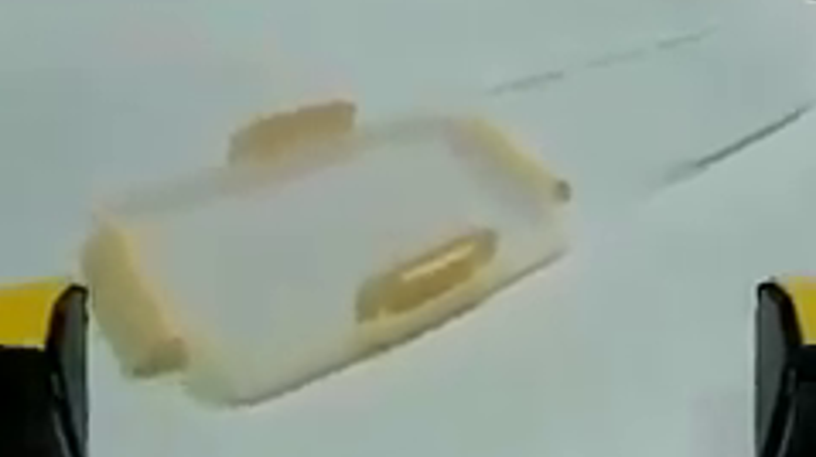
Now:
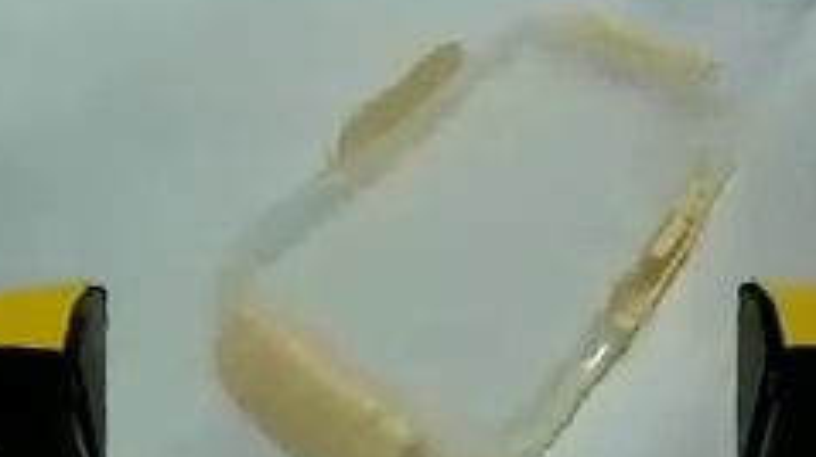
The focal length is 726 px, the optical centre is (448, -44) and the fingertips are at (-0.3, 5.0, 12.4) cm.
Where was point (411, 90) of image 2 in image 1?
[298, 124]
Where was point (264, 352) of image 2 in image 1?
[113, 256]
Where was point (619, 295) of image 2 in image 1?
[364, 302]
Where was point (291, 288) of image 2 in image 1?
[152, 234]
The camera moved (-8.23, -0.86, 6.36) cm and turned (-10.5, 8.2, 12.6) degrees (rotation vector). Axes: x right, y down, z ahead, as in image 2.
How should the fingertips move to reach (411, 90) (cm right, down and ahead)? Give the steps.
Same point in image 1: (298, 124)
Lens distortion: small
Corrected for the turn = (298, 124) rotated by (10.5, -8.2, -12.6) degrees = (219, 33)
Parallax in x = 219 - 411 = -192 px
Pixels from centre = 219 - 448 = -229 px
Depth = (focal length * move right - pixels from centre * move ahead) / parallax = (726 * (-8.23) - (-229) * 6.36) / (-192) = (-5974.98 - (-1456.44)) / (-192) = -4518.54 / (-192) = 23.5 cm
Right of the camera = (x - centre x) * depth / focal length = (411 - 448) * 23.5 / 726 = -1.2 cm
Down from the camera = (y - centre y) * depth / focal length = (90 - (-44)) * 23.5 / 726 = 4.3 cm
From the fingertips = (right, down, depth) - fingertips = (-1.2, 4.3, 23.5) - (-0.3, 5.0, 12.4) = (-0.9, -0.7, 11.1) cm
Would closing now pinch that exact spot? no
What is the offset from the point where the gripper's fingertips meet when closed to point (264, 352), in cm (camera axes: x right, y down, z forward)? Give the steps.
Same point in image 1: (113, 256)
Lens distortion: too large to triangulate
Depth ~ 16.4 cm
Right of the camera ~ -4.8 cm
Down from the camera ~ 10.3 cm
From the fingertips = (right, down, depth) - fingertips = (-4.8, 10.3, 16.4) - (-0.3, 5.0, 12.4) = (-4.5, 5.3, 4.0) cm
Would closing now pinch that exact spot? no
